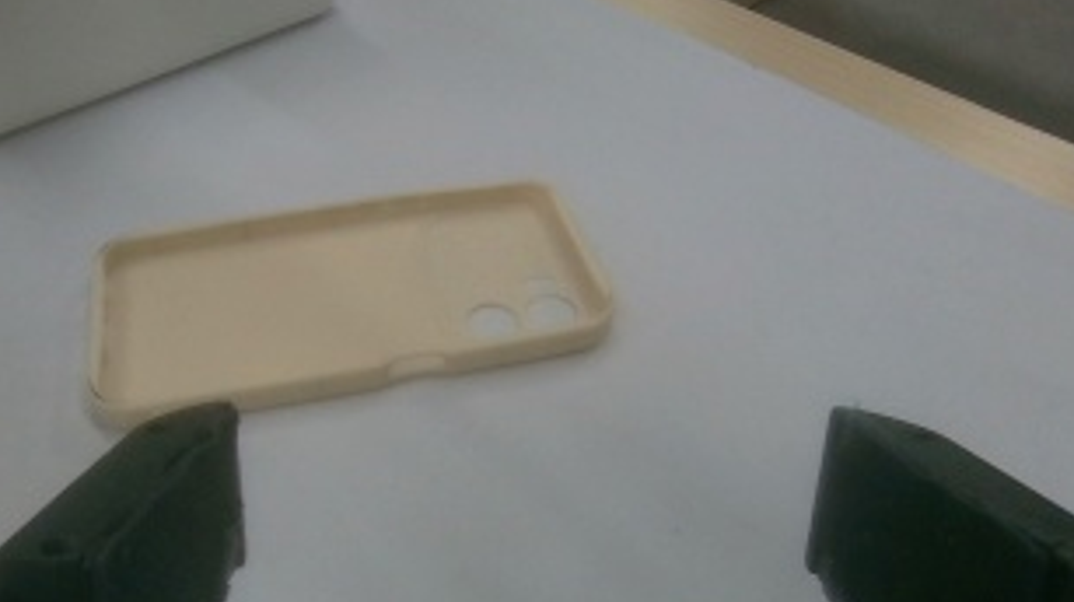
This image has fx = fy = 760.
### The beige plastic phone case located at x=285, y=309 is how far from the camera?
approximately 0.258 metres

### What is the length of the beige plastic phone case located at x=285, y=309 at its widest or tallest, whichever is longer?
approximately 0.169 metres

